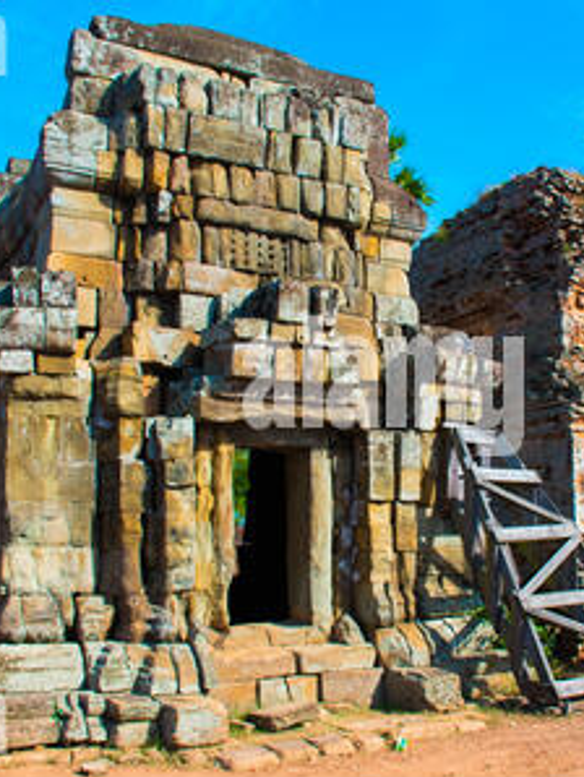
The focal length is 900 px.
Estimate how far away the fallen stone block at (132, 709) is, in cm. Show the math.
Edges: (105, 708), (160, 708)
Real span ~ 35.8 cm
Span in pixels = 160 - 105 = 55 px
Distance from the camera = focal length * real span / span in pixels = 900 * 35.8 / 55 = 585.8 cm
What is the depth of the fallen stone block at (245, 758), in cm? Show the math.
Edges: (217, 760), (278, 755)
Real span ~ 37.2 cm
Span in pixels = sqrt((278 - 217)**2 + (760 - 755)**2) = 61 px
Distance from the camera = focal length * real span / span in pixels = 900 * 37.2 / 61 = 548.9 cm
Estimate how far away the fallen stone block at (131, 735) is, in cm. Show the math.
Edges: (108, 737), (153, 734)
Real span ~ 28.5 cm
Span in pixels = sqrt((153 - 108)**2 + (737 - 734)**2) = 45 px
Distance from the camera = focal length * real span / span in pixels = 900 * 28.5 / 45 = 570.0 cm
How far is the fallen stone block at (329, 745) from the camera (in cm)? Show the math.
Edges: (313, 745), (353, 743)
Real span ~ 25.7 cm
Span in pixels = sqrt((353 - 313)**2 + (745 - 743)**2) = 40 px
Distance from the camera = focal length * real span / span in pixels = 900 * 25.7 / 40 = 578.2 cm
